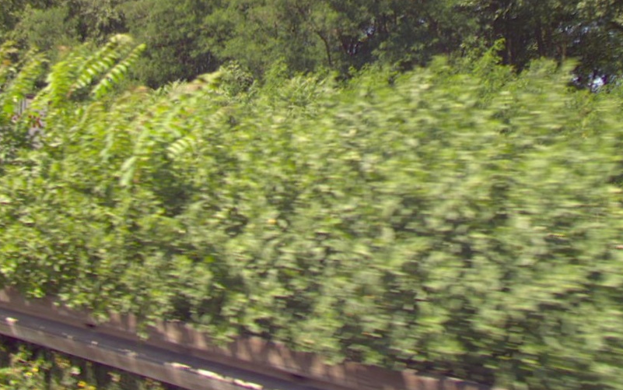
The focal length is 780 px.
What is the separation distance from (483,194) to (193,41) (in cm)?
4200

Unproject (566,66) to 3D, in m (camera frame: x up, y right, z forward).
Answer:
(0.46, 0.92, 2.87)

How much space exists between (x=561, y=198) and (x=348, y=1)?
3774 centimetres

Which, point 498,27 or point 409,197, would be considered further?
point 498,27

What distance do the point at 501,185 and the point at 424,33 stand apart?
1526 inches

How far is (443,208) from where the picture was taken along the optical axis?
2850 mm

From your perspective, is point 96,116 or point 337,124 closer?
point 337,124

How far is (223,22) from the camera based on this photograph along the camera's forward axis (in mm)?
42263

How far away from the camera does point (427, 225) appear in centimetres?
294

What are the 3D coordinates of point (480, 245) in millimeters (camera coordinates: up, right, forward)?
(-169, 585, 2811)

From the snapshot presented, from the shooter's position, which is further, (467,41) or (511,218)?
(467,41)

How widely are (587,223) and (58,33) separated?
178ft

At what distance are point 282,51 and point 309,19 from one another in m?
4.63

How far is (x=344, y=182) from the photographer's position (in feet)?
12.2

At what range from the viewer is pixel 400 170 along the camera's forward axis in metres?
3.22

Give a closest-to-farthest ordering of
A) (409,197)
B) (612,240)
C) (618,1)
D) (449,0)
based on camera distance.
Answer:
1. (612,240)
2. (409,197)
3. (618,1)
4. (449,0)

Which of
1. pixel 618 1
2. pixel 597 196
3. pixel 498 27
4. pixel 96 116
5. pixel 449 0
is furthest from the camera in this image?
pixel 498 27

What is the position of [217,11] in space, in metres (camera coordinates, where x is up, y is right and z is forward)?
(10.18, -5.42, 43.46)

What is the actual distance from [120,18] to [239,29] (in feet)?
25.8

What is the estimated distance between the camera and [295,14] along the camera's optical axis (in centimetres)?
4084

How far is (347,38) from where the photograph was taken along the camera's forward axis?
45.0m

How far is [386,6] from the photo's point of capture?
126 feet

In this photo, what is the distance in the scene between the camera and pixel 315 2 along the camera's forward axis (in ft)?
128
